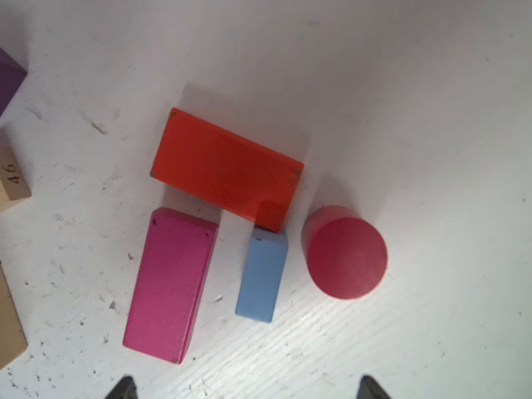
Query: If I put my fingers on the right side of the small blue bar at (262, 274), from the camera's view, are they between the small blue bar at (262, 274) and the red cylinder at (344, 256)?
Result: yes
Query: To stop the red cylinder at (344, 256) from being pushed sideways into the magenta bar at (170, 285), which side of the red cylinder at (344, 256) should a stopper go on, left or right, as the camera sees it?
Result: left
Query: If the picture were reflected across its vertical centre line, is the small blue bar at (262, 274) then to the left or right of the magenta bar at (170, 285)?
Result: left
